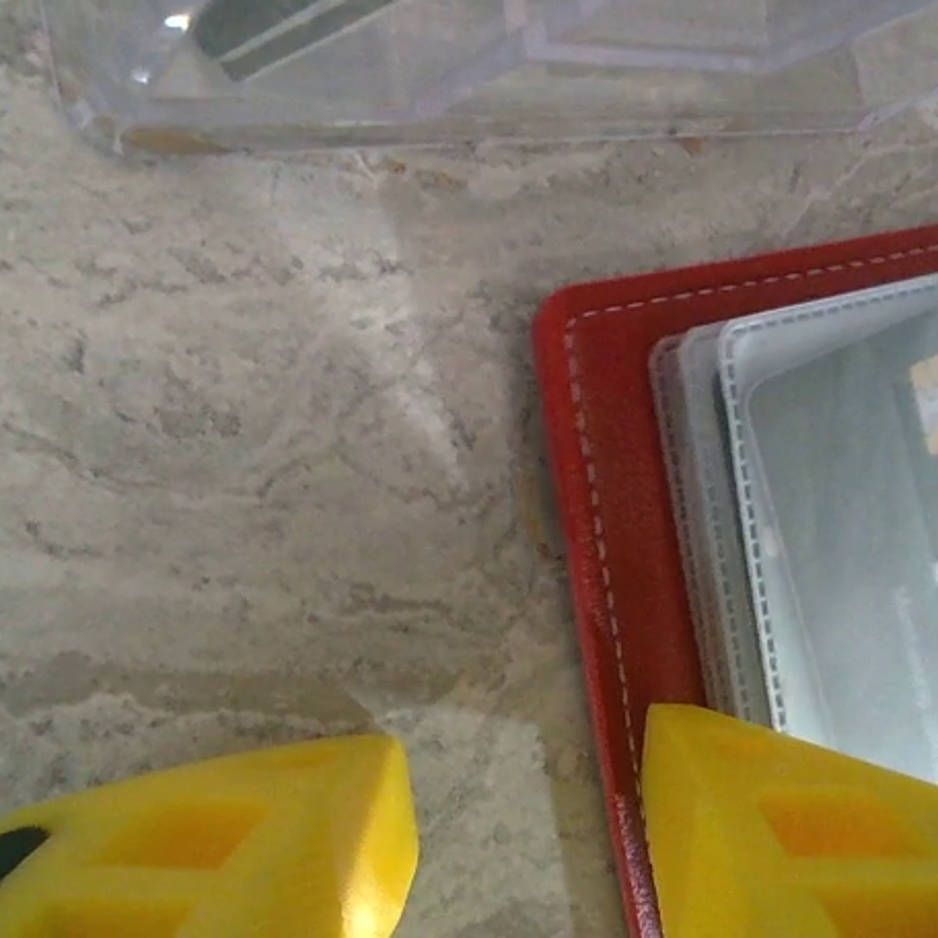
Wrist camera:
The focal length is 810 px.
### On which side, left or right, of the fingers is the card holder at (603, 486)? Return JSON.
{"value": "right"}

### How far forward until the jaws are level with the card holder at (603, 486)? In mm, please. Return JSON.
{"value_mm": 12}

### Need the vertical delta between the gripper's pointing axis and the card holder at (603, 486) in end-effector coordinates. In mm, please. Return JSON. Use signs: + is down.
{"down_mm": -28}

